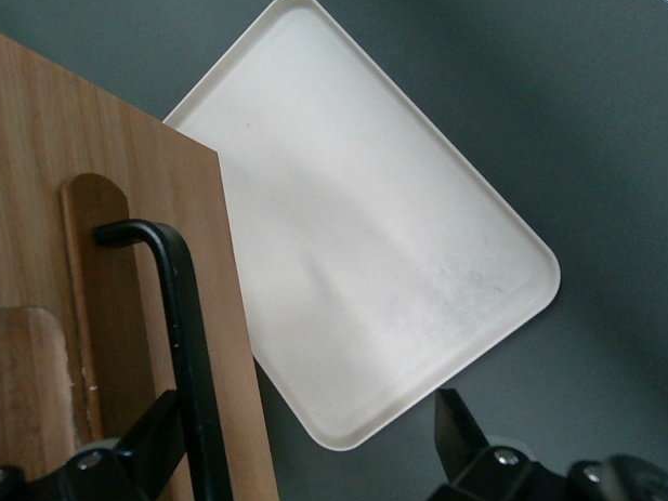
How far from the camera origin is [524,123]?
1.149 feet

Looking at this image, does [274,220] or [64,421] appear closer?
[64,421]

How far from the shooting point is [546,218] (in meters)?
0.343

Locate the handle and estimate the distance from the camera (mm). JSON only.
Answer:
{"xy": [183, 329], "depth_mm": 133}

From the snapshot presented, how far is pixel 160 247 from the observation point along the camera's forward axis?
13.9cm

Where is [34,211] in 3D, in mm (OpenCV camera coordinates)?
(-97, -13, 134)

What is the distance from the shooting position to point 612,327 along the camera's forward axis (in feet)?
1.074

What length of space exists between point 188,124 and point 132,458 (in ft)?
1.334

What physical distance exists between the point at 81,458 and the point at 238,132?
377mm

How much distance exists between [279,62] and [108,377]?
365 mm

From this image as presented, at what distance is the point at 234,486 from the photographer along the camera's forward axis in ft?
0.621

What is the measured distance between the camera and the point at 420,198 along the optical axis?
0.375 m

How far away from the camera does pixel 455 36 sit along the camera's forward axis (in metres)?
0.369

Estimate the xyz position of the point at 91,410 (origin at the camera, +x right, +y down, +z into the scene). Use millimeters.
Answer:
(-77, 51, 131)

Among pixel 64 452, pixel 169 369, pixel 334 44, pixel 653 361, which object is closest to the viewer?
pixel 64 452

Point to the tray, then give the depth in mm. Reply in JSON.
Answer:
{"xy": [362, 232], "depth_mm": 390}

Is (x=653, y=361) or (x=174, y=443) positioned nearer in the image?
(x=174, y=443)

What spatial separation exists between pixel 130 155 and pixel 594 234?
336 millimetres

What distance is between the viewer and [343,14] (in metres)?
0.400
